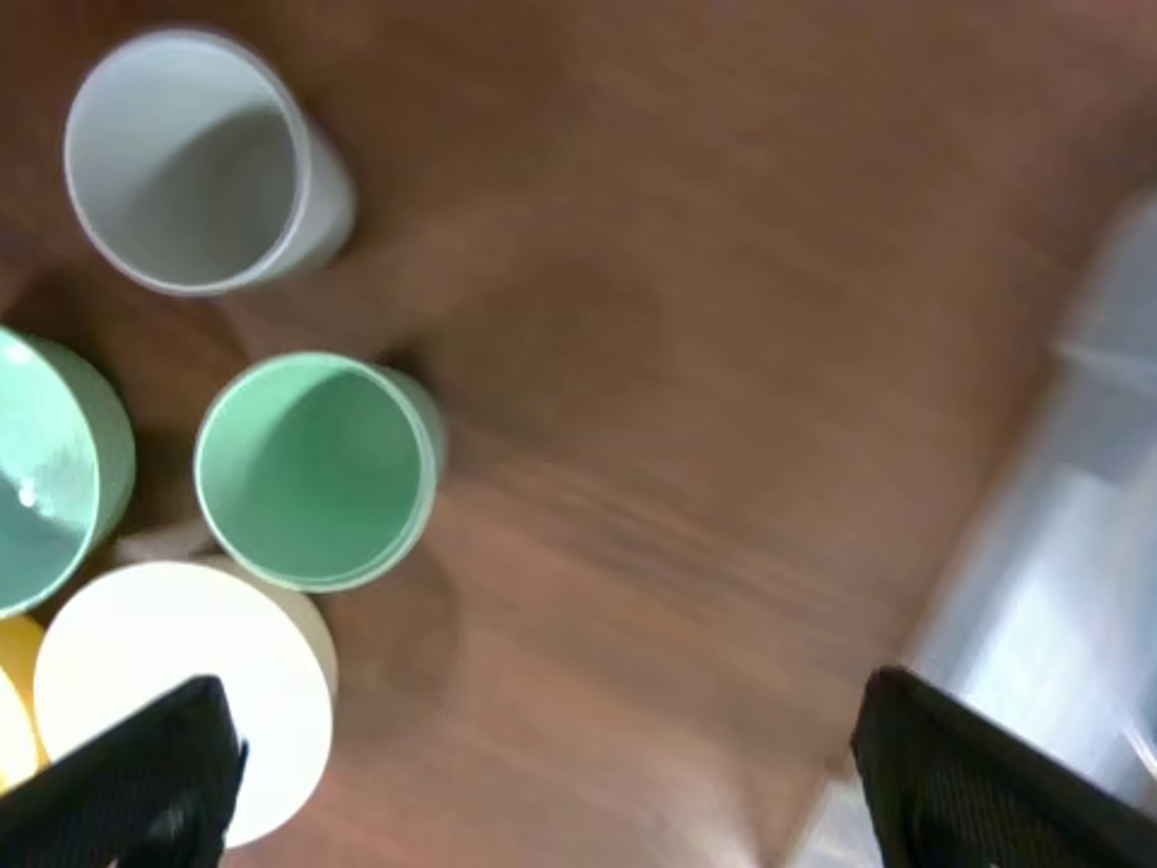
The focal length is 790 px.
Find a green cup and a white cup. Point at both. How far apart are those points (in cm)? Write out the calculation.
Green cup: at (321, 447), depth: about 33.0 cm
White cup: at (208, 184), depth: about 31.4 cm
Offset across the image: about 11.4 cm
Depth offset = 33.0 - 31.4 = 1.6 cm
Total distance = sqrt(offset across the image^2 + depth offset^2) = sqrt(11.4^2 + 1.6^2) = 11.5 cm
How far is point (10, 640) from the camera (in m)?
0.34
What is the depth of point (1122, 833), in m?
0.06
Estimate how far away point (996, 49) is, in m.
0.30
